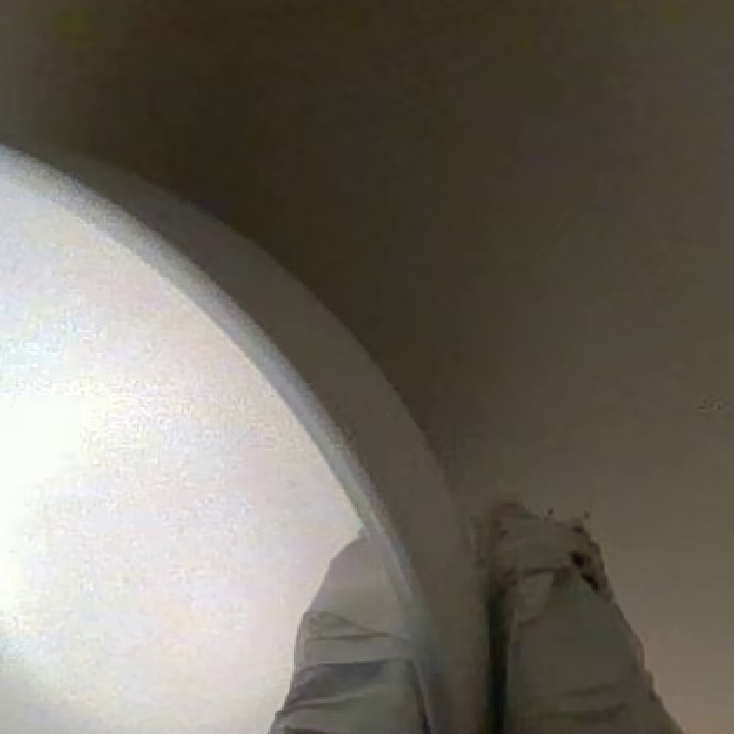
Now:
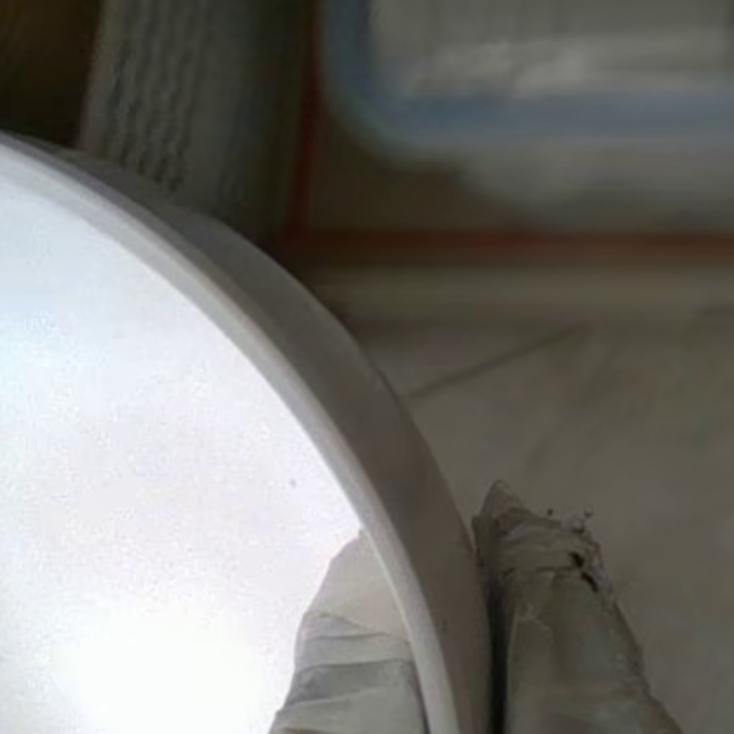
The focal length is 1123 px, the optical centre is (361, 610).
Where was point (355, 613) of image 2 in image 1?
moved
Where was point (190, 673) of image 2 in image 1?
moved
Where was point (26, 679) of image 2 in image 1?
moved
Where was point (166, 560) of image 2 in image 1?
moved
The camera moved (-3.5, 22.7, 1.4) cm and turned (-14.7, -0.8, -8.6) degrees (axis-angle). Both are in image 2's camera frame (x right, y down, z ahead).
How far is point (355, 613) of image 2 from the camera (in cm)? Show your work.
Match in image 1: it moved, so can't triangulate
Depth ≈ 9.9 cm
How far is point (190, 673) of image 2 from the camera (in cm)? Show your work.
Match in image 1: it moved, so can't triangulate
Depth ≈ 14.5 cm
